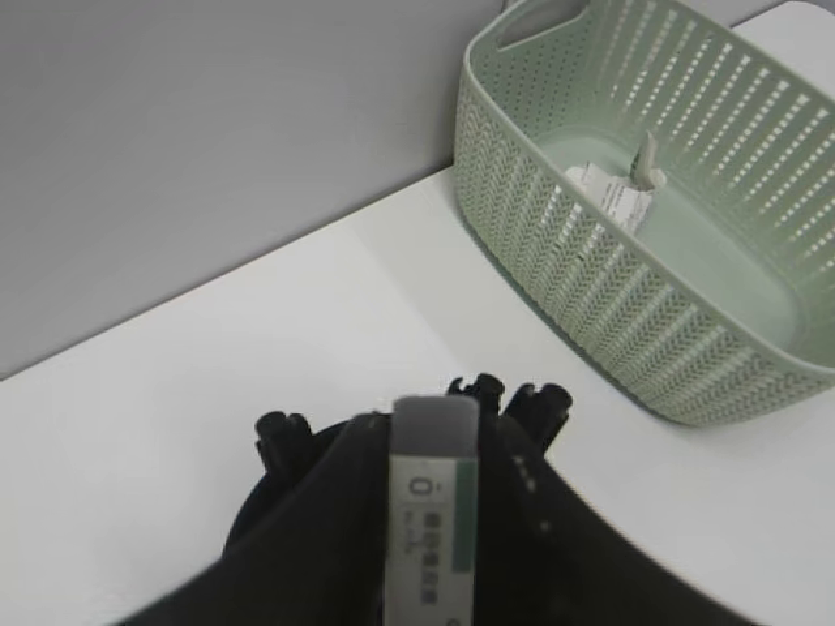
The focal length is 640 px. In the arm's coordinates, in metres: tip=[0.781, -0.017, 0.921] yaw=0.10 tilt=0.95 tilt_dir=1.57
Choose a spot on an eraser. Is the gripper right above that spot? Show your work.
Eraser: pixel (435, 517)
Going straight down, the gripper lands at: (430, 458)
Offset right in the picture ≈ -0.001 m
Offset up in the picture ≈ -0.013 m
Picture right, in the arm's axes = (cos(yaw), sin(yaw)) = (cos(0.10), sin(0.10)) = (0.995, 0.100)
Picture up, in the arm's axes = (-sin(yaw), cos(yaw)) = (-0.100, 0.995)
Move = offset right · picture right + offset up · picture up = -0.001 · (0.995, 0.100) + (-0.013) · (-0.100, 0.995) = (0.000, -0.013) m
Goal = tip + move = (0.781, -0.017) + (0.000, -0.013) = (0.781, -0.030) m
Distance to move = √(0.000² + (-0.013)²) = 0.013 m
Lined up (within 0.02 m)? 0.013 < 0.02, so yes
